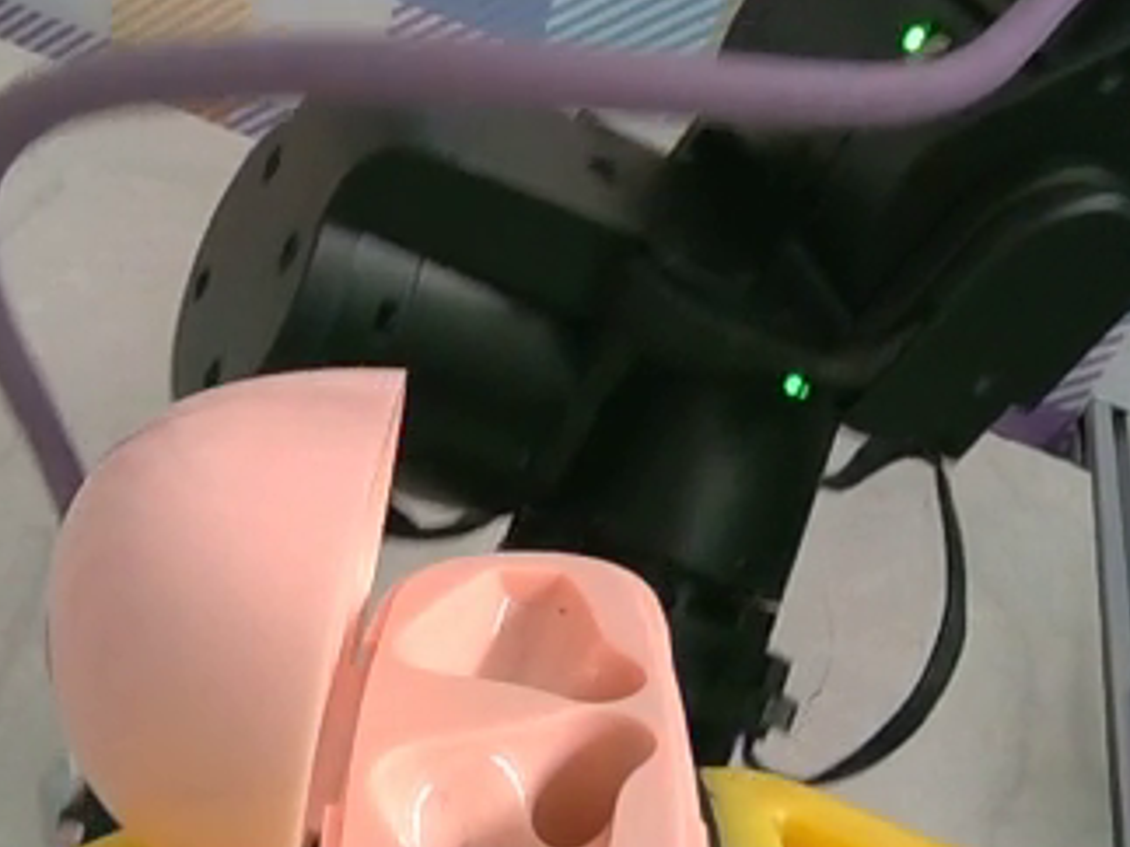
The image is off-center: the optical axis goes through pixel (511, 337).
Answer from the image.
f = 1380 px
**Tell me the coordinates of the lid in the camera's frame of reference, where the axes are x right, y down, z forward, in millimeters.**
(-15, 14, 67)

